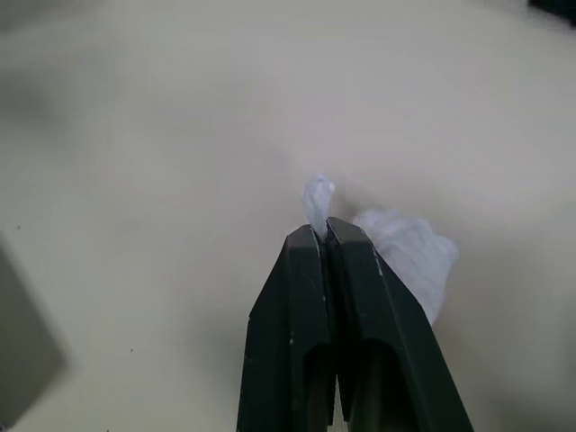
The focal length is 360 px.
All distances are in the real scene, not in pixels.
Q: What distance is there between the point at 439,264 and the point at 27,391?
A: 12.4 cm
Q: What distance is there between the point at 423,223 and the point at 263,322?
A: 6.7 cm
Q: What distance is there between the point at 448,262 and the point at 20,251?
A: 15.1 cm
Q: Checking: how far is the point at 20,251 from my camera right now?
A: 13.4 cm
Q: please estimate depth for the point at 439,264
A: 9.8 cm
